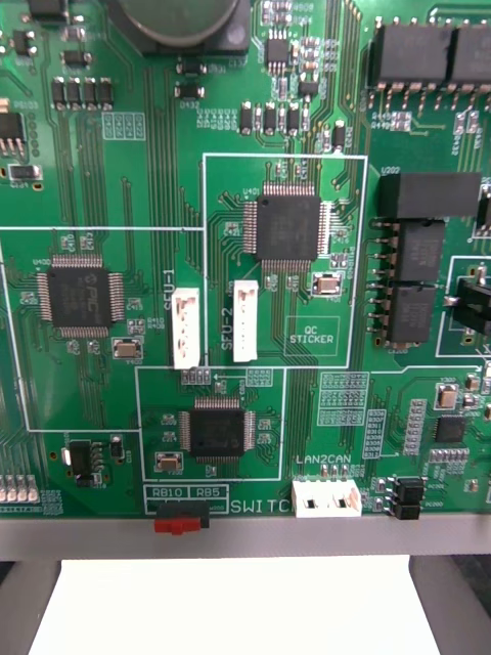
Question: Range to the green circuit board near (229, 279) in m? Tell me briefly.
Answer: About 0.066 metres from the camera.

